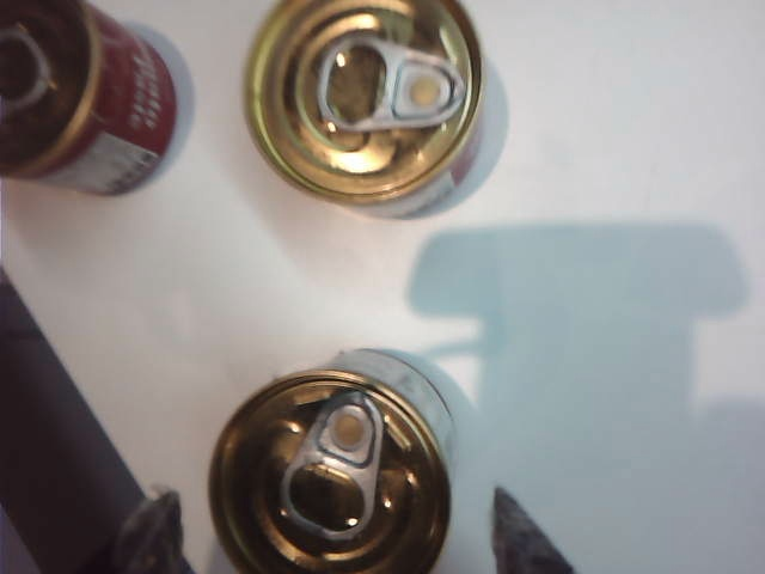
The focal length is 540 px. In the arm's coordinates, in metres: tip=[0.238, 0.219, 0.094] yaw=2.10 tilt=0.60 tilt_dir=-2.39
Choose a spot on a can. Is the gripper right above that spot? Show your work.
Can: pixel (331, 475)
Where the gripper would land: (367, 458)
Error right in the image ≈ -0.008 m
Error up in the image ≈ -0.004 m
Image right, in the arm's axes = (cos(yaw), sin(yaw)) = (cos(2.10), sin(2.10)) = (-0.505, 0.863)
Image up, in the arm's axes = (-sin(yaw), cos(yaw)) = (-0.863, -0.505)
Move = error right × image right + error up × image up = -0.008 × (-0.505, 0.863) + (-0.004) × (-0.863, -0.505) = (0.007, -0.005) m
New position = tip + move = (0.238, 0.219) + (0.007, -0.005) = (0.245, 0.214) m
Distance to move = √(0.007² + (-0.005)²) = 0.009 m
Lined up (within 0.02 m)? 0.009 < 0.02, so yes
